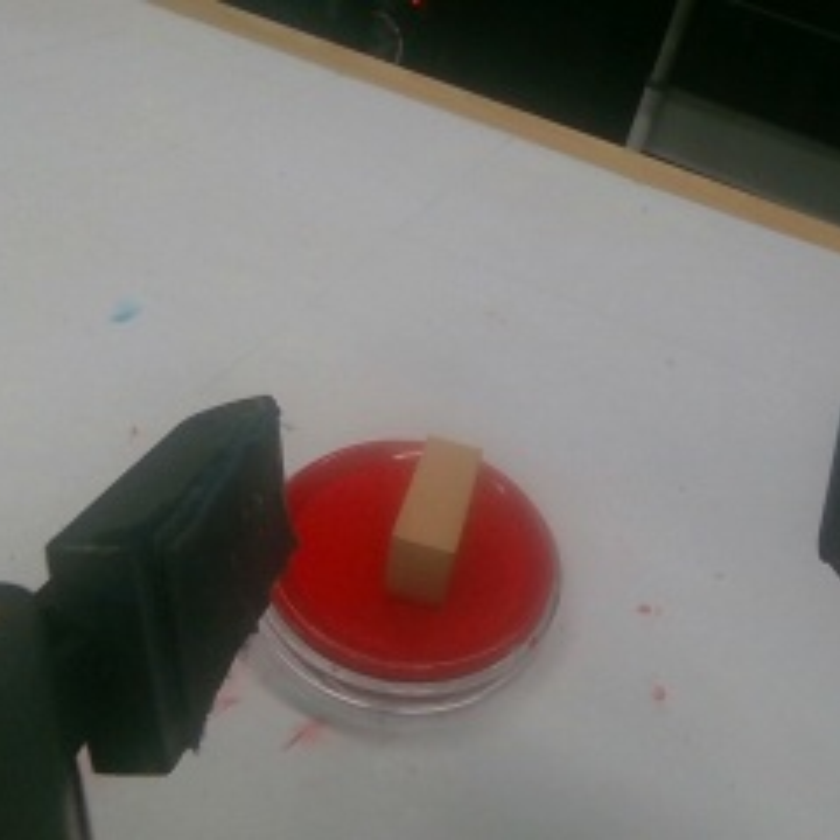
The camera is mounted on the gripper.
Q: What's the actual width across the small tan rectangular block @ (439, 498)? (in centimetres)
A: Best guess: 1.4 centimetres.
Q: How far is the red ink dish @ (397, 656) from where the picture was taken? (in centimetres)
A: Estimated at 17.2 centimetres.
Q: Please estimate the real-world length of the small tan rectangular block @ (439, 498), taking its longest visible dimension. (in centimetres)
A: About 3.9 centimetres, I think.
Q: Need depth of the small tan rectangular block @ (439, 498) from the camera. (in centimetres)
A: The small tan rectangular block @ (439, 498) sits about 18.1 centimetres away.
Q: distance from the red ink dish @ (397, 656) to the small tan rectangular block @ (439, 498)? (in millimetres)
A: approx 37 millimetres
